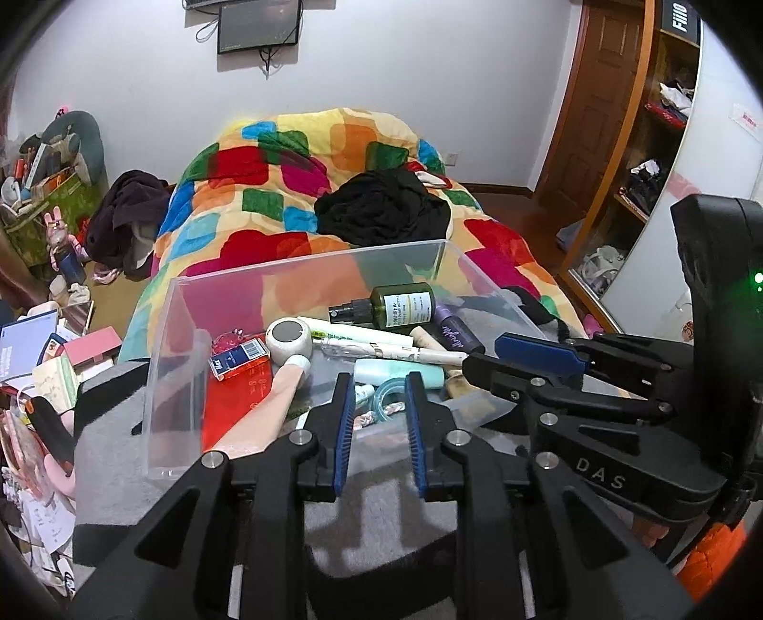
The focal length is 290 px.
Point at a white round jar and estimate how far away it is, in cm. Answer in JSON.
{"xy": [288, 336], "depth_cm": 23.0}
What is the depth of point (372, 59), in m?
1.160
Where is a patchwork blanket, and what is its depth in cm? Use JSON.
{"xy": [295, 191], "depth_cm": 66.2}
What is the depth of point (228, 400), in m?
0.180
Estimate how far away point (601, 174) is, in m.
1.408
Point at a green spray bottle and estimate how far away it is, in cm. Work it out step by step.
Location: (400, 305)
Edge pixels: (328, 314), (435, 303)
Size in pixels = sqrt((435 - 328)^2 + (314 - 303)^2) = 108 px
Actual size: about 9.5 cm
Depth = focal length * actual size / size in pixels = 290 * 9.5 / 108 = 25.5 cm
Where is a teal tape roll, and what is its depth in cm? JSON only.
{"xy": [391, 394], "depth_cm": 21.3}
